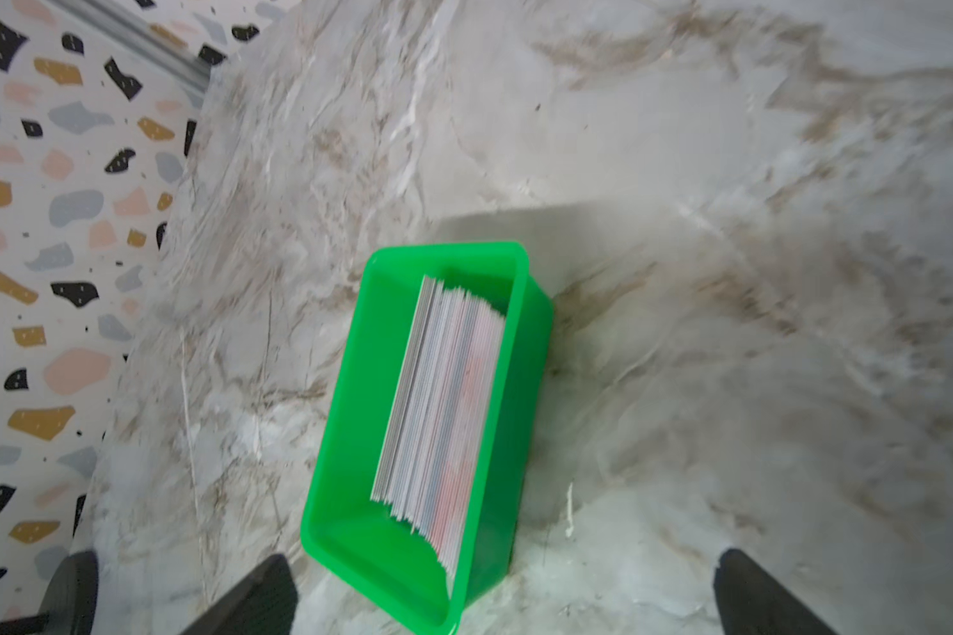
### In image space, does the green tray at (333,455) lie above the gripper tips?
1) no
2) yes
2) yes

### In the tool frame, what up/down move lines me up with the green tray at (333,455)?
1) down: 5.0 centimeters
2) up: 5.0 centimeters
1) down: 5.0 centimeters

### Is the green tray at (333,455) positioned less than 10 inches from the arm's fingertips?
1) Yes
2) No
1) Yes

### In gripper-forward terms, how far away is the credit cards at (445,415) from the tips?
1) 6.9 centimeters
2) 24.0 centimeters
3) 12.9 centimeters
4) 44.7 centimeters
1) 6.9 centimeters

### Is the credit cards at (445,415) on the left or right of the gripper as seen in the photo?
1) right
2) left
2) left

